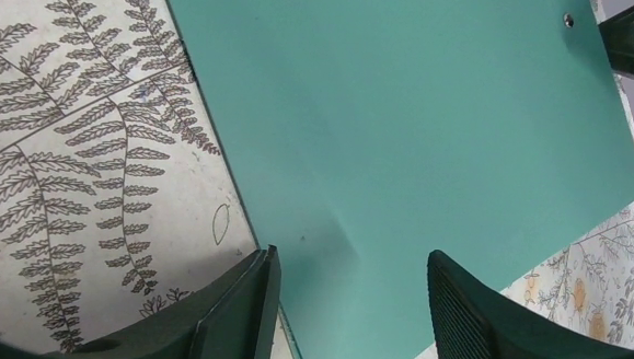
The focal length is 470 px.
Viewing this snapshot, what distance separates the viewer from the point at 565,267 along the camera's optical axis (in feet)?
0.954

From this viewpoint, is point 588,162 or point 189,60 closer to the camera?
point 189,60

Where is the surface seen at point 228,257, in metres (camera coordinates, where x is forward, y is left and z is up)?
(0.147, 0.027, -0.024)

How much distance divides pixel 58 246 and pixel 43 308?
0.015 metres

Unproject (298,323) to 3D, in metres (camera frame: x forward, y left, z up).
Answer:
(0.159, 0.006, -0.049)

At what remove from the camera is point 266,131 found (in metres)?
0.158

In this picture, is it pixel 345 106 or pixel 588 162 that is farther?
pixel 588 162

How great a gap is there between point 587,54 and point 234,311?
0.255 metres

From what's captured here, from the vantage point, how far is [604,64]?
267mm

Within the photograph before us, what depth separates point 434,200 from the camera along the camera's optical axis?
19.9 centimetres

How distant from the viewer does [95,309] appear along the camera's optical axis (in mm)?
123

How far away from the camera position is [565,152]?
0.251 metres

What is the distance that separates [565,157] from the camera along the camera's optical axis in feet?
0.825

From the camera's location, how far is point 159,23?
5.61 inches

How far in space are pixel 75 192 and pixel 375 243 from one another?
0.335ft

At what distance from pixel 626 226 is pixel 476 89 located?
251 millimetres

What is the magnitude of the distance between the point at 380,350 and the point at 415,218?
54mm

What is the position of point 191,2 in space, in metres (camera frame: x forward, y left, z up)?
(0.148, 0.038, 0.054)

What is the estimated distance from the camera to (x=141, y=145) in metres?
0.135

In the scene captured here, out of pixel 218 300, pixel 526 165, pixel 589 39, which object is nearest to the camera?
pixel 218 300

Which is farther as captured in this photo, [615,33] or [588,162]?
[588,162]

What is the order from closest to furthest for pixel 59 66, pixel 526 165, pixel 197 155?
pixel 59 66, pixel 197 155, pixel 526 165
